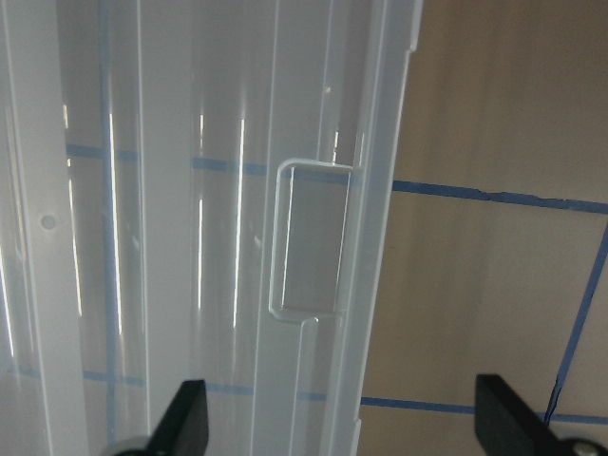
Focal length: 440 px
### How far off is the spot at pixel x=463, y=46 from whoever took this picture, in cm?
37.2

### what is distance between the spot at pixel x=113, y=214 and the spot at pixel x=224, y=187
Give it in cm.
10.8

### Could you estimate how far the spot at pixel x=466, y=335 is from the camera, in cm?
45.4

